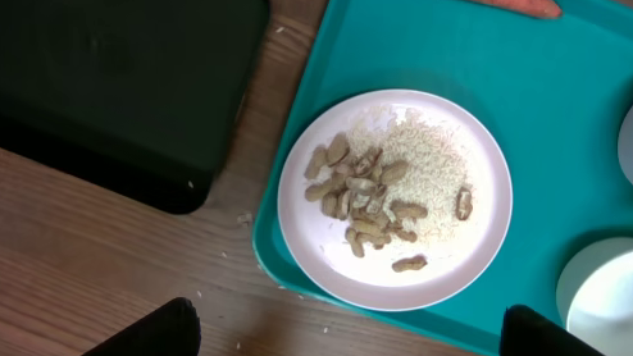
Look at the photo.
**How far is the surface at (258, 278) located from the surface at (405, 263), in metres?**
0.133 m

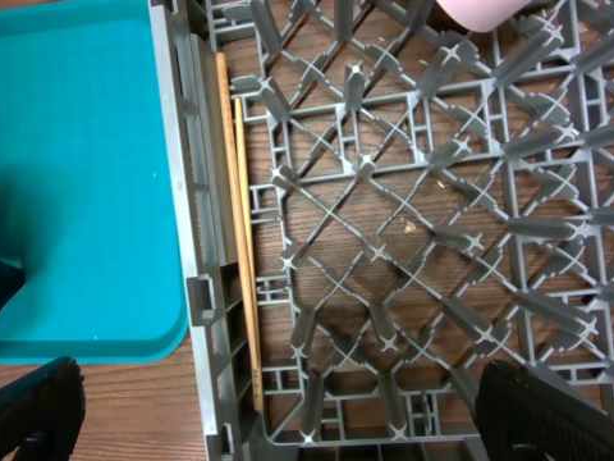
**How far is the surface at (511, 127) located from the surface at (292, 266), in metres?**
0.190 m

